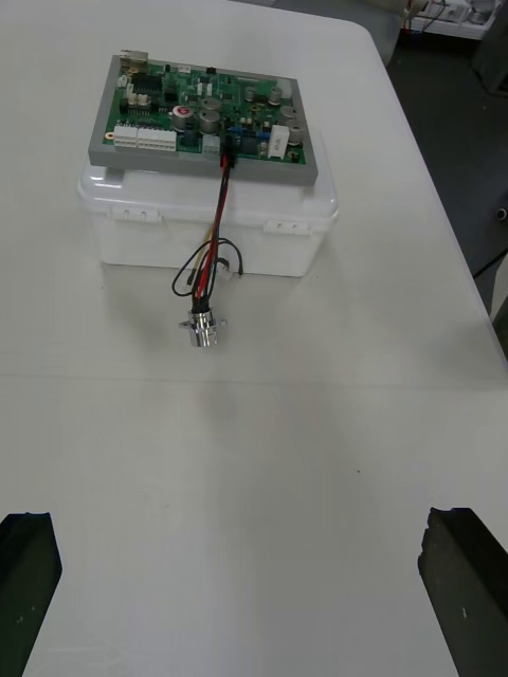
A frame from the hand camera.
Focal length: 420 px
(1) How far does the camera sit from the surface at (268, 122)? Roughly is fine. Don't use digits.
Solution: thirty-eight centimetres
(2) I need to know: is the surface at (124, 70) nearer the camera than the surface at (156, 139) is? Write 1 for yes and 0 for no.
Solution: 0
(3) How far does the camera sit from the surface at (78, 19)? Roughly is fine. Don't use digits.
Solution: seventy-three centimetres
(4) What distance separates the surface at (397, 445) from the camera? Roughly is fine. Don't use digits.
Solution: forty centimetres
(5) How far apart are the surface at (192, 129) and the surface at (78, 19) in real space, point to point? Roughly is fine. Don't use digits.
Solution: sixty centimetres
(6) Give me the depth of the surface at (482, 206). Roughly is fine. Don't use digits.
Solution: one hundred seventy-nine centimetres
